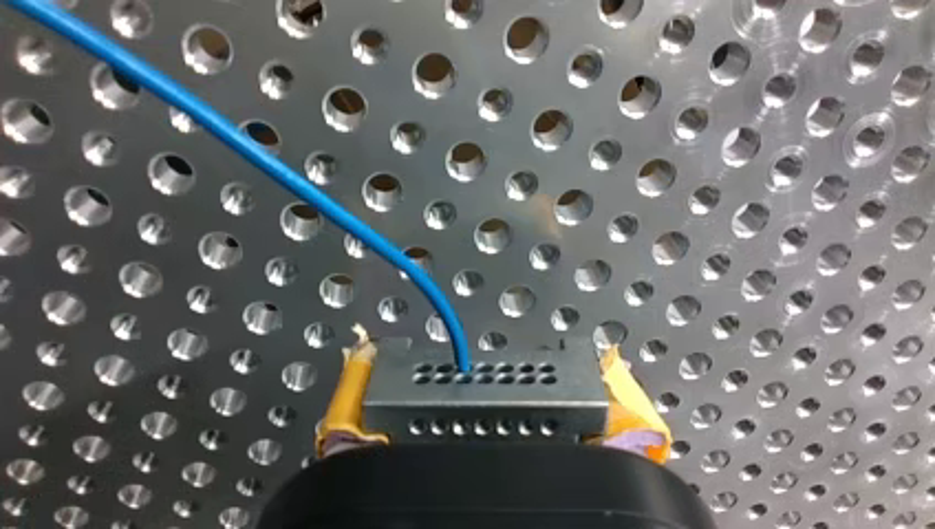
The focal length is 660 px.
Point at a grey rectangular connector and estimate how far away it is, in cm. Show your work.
Position in the image: (530, 397)
Edges: (369, 391), (603, 391)
Size in pixels = 603 - 369 = 234 px
Actual size ~ 4.0 cm
Distance = focal length * actual size / size in pixels = 660 * 4.0 / 234 = 11.3 cm
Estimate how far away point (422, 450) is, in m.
0.084
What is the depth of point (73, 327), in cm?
15.9
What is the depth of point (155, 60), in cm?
13.1
